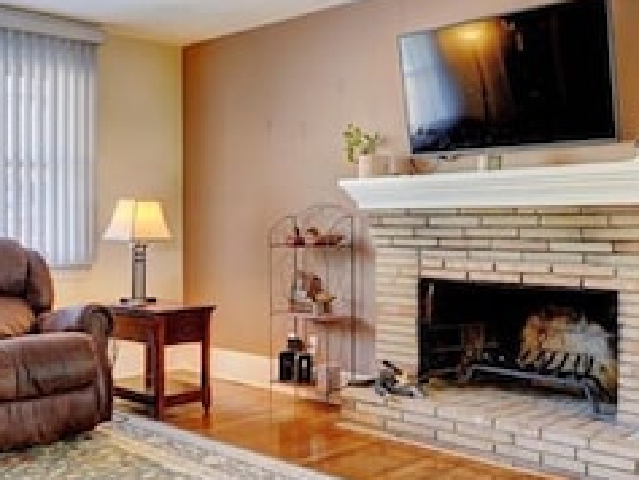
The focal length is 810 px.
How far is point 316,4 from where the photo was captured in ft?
15.8

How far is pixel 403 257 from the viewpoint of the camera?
4.41 metres

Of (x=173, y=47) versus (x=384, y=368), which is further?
(x=173, y=47)

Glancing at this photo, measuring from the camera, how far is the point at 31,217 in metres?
5.05

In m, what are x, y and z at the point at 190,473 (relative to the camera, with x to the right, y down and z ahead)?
(-0.55, 0.98, 3.41)

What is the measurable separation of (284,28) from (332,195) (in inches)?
45.6

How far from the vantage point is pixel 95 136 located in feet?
17.6

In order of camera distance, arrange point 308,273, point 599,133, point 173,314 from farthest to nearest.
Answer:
point 308,273, point 173,314, point 599,133

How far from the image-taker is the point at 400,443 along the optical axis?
156 inches

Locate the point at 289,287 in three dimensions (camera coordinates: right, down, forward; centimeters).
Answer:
(-20, 30, 525)

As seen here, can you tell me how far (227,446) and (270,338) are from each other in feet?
5.03

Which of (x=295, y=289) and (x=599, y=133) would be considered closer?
(x=599, y=133)

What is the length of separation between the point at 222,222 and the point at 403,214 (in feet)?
5.53

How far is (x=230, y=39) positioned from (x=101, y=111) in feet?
3.35

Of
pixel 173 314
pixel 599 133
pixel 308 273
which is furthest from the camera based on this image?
pixel 308 273

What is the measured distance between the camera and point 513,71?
12.4ft

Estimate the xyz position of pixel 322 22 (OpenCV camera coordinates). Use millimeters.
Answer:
(10, -1339, 4963)

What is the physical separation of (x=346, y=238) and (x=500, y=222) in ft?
3.71

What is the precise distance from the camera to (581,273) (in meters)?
3.69

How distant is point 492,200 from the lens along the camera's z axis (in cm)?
393

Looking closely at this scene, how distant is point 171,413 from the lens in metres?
4.44

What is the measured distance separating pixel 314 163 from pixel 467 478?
2.26m

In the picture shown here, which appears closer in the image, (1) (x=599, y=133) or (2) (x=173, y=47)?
(1) (x=599, y=133)
